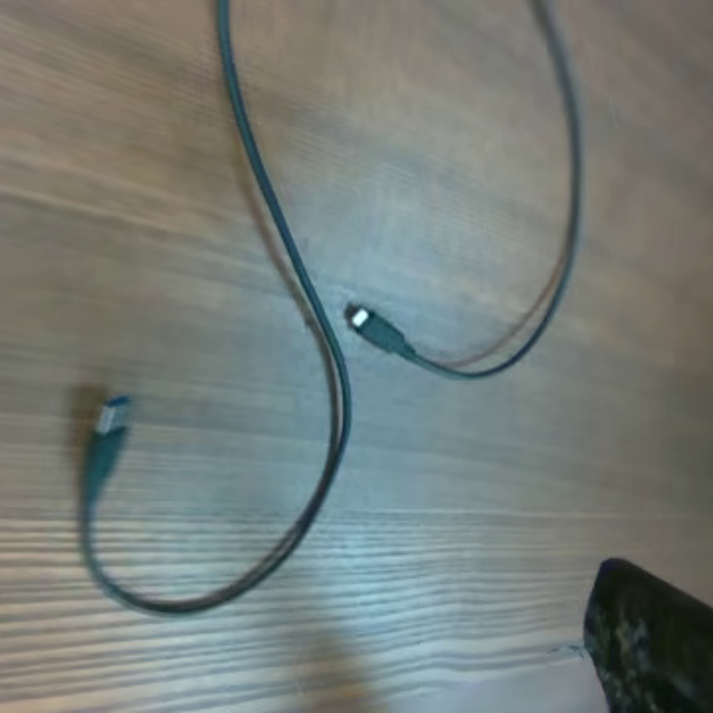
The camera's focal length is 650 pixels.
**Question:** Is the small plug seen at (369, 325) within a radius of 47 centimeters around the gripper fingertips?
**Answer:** yes

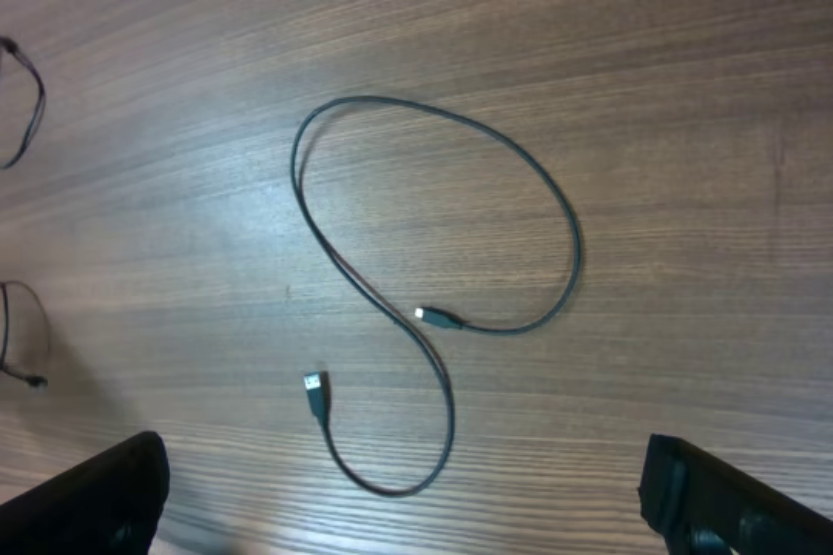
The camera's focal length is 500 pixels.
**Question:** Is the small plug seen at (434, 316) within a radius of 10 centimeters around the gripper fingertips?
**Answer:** no

